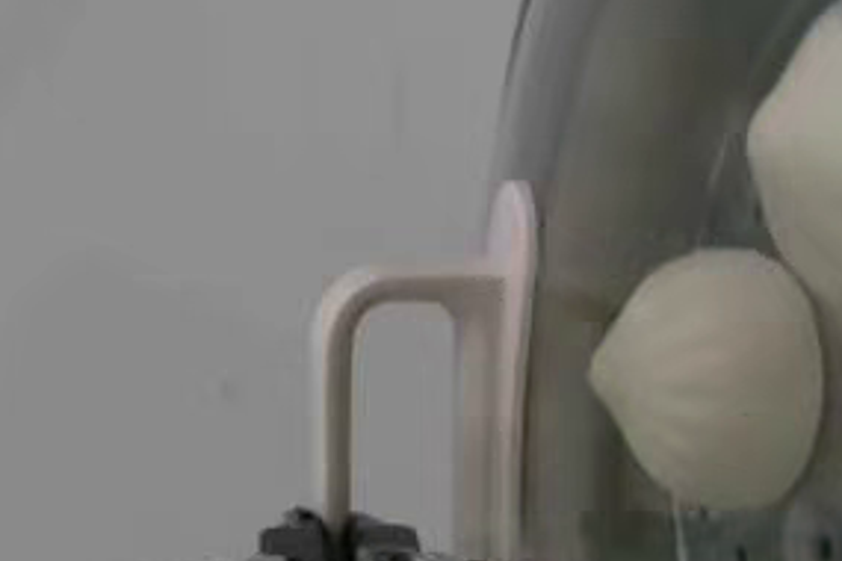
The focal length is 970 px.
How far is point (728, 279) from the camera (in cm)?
27.7
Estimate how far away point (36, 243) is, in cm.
50.9
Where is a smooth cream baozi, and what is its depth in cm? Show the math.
Pixel: (704, 364)
Opposite edges: (656, 269), (788, 489)
Size in pixels = √((788 - 656)² + (489 - 269)²) = 257 px
Actual size ≈ 7.2 cm
Distance = focal length × actual size / size in pixels = 970 × 7.2 / 257 = 27.2 cm
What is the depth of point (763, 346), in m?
0.262
